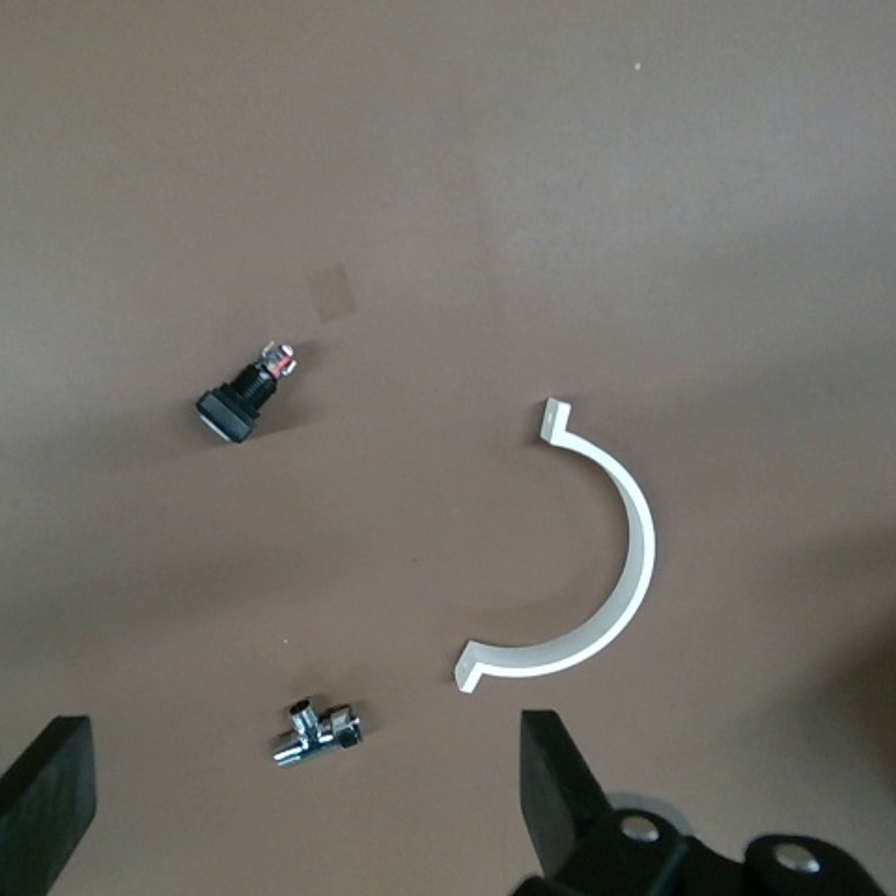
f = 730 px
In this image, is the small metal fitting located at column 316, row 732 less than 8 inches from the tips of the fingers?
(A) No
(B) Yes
(A) No

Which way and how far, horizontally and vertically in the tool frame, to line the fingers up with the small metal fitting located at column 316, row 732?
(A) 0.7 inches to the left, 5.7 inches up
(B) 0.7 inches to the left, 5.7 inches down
(B) 0.7 inches to the left, 5.7 inches down

